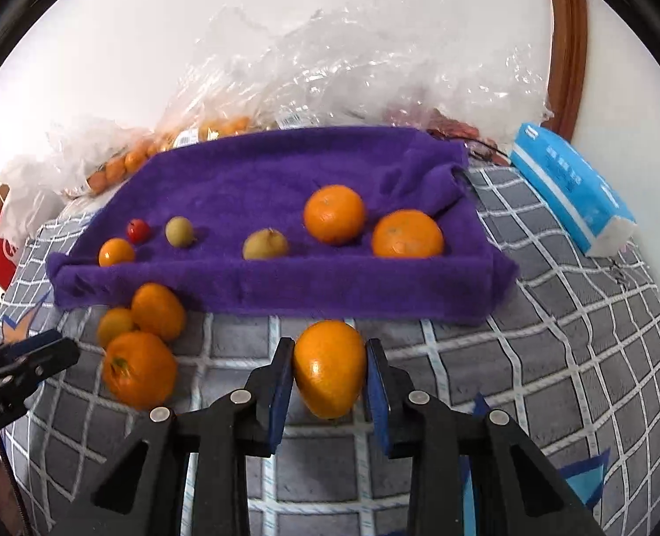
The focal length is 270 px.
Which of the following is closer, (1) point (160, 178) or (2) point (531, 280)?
(2) point (531, 280)

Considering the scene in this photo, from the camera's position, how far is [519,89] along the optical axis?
25.5cm

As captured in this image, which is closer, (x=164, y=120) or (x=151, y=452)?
(x=151, y=452)

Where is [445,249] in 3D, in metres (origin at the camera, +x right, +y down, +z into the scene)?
(0.075, -0.013, 0.164)

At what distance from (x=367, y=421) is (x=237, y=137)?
0.301m

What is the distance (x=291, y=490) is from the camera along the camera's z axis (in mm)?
89

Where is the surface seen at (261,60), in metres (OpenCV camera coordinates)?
(-0.095, -0.291, 0.287)

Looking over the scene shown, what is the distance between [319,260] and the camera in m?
0.133

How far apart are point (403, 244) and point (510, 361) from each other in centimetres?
8.9

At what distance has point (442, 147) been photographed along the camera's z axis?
7.62 inches

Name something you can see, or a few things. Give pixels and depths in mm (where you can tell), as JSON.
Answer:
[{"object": "blue tissue pack", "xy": [570, 189]}, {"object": "small red fruit", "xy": [138, 231], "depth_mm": 196}, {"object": "small orange", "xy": [116, 252], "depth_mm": 165}, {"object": "grey checked blanket", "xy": [544, 352], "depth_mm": 114}, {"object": "brownish-green fruit", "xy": [265, 244], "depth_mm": 158}, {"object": "orange fruit", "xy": [330, 369], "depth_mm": 95}]

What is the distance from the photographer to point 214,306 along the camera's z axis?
14.9 centimetres

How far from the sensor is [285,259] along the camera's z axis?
0.439 ft

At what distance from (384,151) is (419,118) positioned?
7.2 centimetres

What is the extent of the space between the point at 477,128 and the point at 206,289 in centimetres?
37.2

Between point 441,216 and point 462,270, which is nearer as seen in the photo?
point 462,270

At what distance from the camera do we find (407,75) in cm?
22.7

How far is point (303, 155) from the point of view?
279 millimetres
